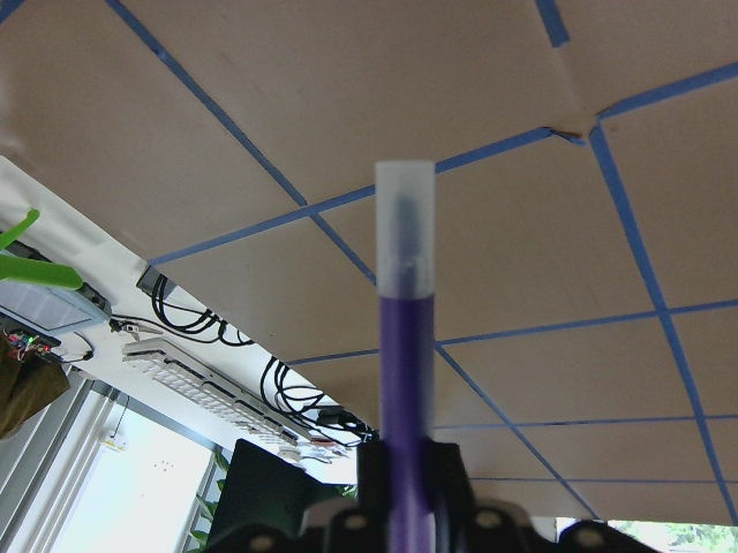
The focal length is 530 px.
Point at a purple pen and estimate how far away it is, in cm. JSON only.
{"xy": [406, 190], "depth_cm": 13.9}
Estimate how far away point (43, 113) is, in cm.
43.9
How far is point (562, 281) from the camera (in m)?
0.49
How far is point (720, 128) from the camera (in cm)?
33.5
